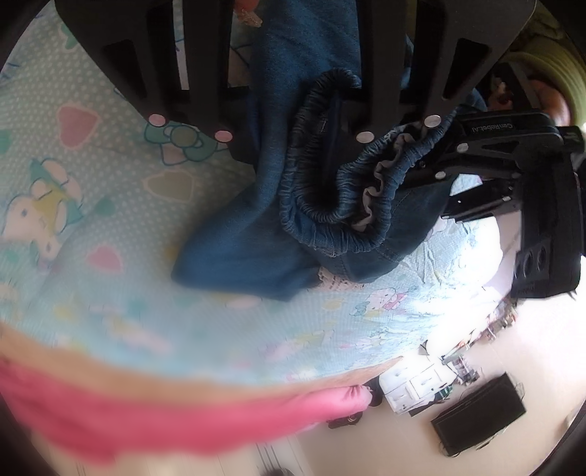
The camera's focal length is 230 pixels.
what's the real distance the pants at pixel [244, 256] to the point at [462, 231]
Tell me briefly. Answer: roughly 35.4 cm
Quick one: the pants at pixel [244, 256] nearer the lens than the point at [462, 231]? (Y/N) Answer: Y
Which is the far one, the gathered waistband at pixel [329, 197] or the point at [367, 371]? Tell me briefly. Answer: Looks like the point at [367, 371].
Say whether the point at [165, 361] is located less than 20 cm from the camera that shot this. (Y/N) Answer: N
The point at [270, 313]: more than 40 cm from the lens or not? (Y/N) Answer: N
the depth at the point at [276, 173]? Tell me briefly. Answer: Somewhere near 10.6 cm.
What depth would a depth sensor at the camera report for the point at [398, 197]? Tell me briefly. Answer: About 14.8 cm from the camera.
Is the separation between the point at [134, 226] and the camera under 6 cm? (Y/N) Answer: N
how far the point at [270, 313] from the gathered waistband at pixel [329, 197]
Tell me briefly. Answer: Approximately 17.5 cm.
